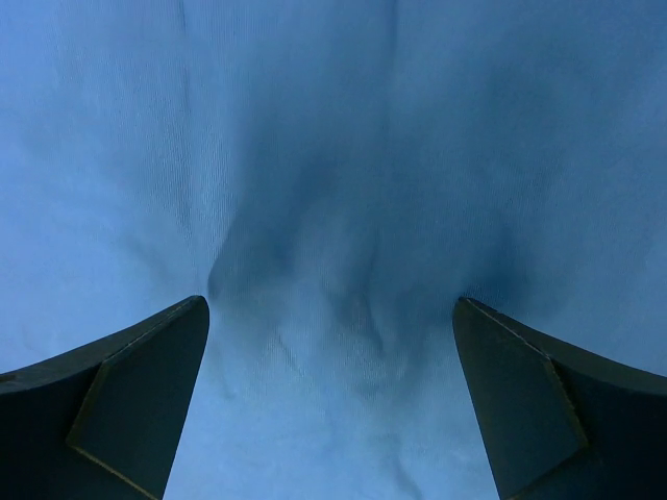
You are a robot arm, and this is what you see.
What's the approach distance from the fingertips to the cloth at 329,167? 2.6 cm
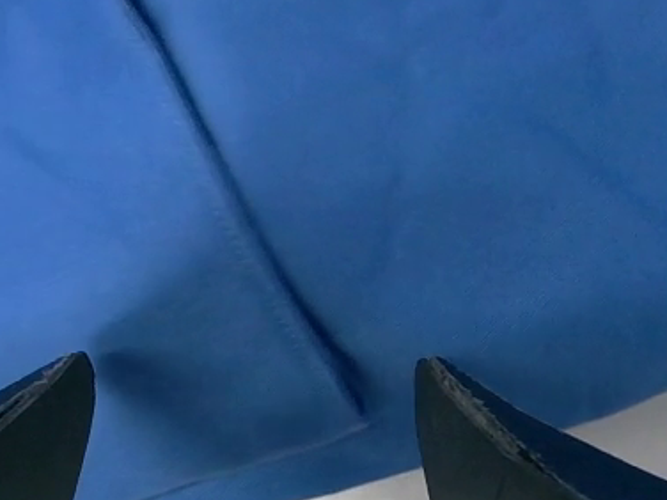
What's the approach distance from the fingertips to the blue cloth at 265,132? 4.4 cm
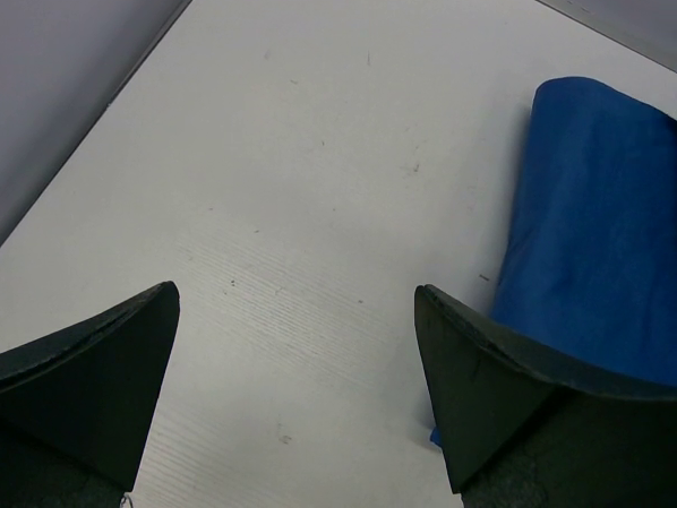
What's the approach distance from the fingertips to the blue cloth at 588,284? 11.8 cm
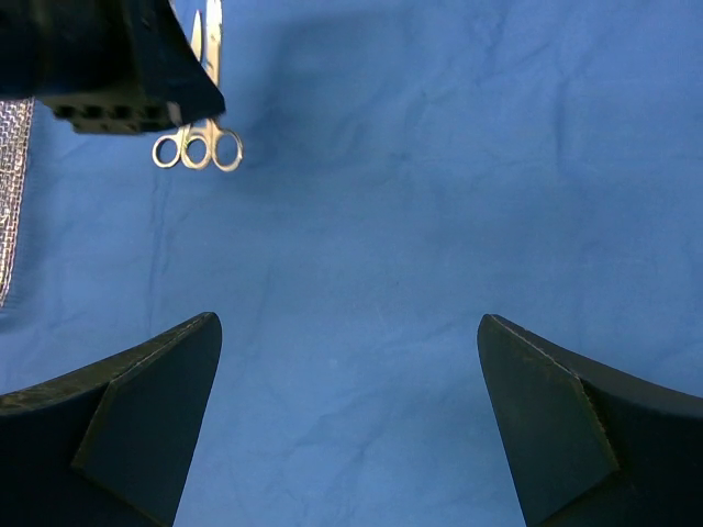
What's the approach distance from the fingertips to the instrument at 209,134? 22.2 cm
